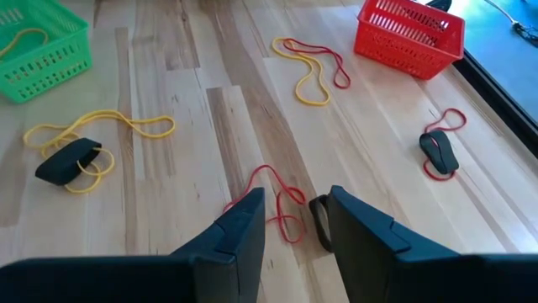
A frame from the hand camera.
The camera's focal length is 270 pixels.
Operator: how to center the jaws on the green basket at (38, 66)? left or right, up or down, how much
[inches] Round it. Leave out the unit. Positive means right and up.
Robot: (-10, +2)
Operator: How far to go forward till I'm level with the green basket? [inches] Round it. Leave out the unit.
Robot: 8
